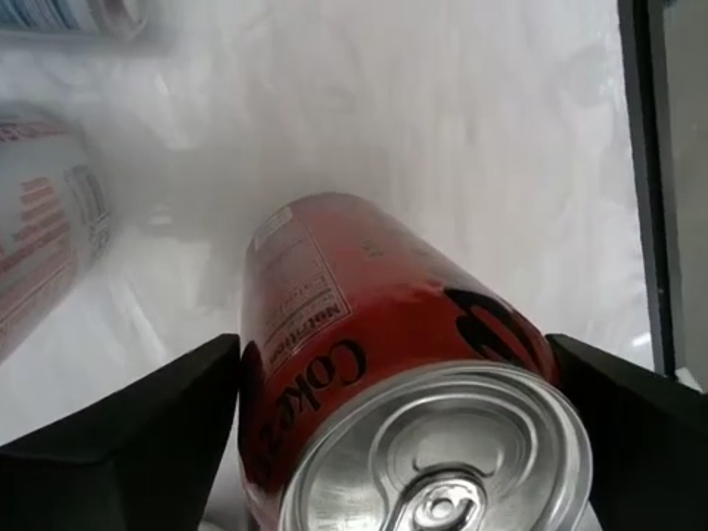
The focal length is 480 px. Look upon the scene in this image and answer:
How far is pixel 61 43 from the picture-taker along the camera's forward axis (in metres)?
0.15

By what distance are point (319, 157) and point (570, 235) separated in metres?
0.11

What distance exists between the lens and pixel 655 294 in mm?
225

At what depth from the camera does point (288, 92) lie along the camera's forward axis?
165 mm

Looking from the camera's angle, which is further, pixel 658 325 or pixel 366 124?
pixel 658 325

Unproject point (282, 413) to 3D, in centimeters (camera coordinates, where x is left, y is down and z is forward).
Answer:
(1.2, 2.4, 7.6)

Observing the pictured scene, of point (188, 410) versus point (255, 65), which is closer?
point (188, 410)

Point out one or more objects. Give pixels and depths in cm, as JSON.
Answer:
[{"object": "red can", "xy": [397, 368], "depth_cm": 7.1}]

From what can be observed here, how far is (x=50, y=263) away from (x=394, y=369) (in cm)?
8.9

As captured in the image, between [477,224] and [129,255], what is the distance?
0.14 m

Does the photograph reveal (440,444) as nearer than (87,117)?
Yes

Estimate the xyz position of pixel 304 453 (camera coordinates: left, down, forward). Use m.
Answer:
(0.008, 0.028, 0.071)

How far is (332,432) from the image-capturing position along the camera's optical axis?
7.1 centimetres

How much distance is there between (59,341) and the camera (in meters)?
0.18

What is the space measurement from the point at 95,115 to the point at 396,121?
103 millimetres

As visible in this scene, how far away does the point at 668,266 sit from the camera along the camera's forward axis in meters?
0.22

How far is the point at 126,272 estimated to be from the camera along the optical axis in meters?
0.17

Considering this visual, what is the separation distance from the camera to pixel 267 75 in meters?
0.16
